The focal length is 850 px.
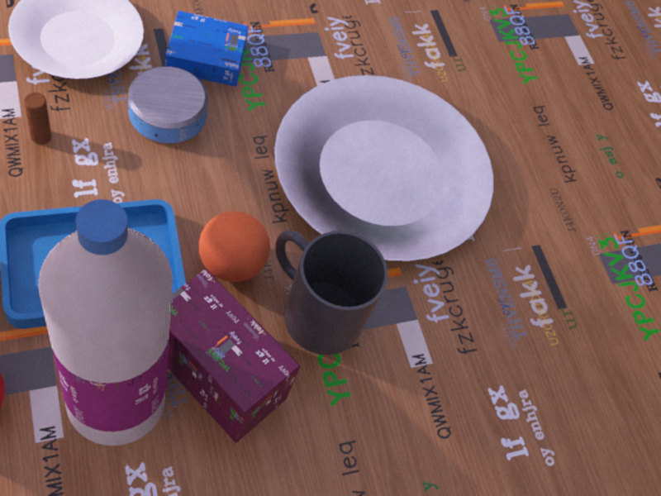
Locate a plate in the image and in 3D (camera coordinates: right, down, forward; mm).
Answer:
(384,165), at (61, -93, 957)

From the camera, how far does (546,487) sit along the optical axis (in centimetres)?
80.8

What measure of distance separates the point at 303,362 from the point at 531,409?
23.3 cm

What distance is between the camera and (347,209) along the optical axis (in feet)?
3.011

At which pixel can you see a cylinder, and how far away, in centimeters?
(37, 117), 85.1 centimeters

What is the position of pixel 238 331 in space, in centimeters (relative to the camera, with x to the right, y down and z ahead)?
(-8.0, 7.2, 73.5)

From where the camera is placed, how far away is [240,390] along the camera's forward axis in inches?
27.89

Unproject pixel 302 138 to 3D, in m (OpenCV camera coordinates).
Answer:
(-0.031, -0.122, 0.944)

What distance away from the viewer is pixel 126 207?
84.9cm

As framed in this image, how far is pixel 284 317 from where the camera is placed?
2.756 ft

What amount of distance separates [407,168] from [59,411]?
454mm

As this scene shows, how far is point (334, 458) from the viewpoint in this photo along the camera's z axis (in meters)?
0.783

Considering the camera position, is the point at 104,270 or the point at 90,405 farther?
the point at 90,405

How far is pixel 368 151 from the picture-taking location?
37.89 inches

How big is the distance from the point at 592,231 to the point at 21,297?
0.620 m

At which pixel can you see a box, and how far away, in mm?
[226,356], 721 mm

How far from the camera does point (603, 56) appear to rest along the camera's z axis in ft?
3.675

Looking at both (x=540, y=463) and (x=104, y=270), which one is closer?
(x=104, y=270)

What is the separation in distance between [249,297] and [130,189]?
6.77 inches

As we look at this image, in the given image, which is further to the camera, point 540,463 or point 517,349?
point 517,349
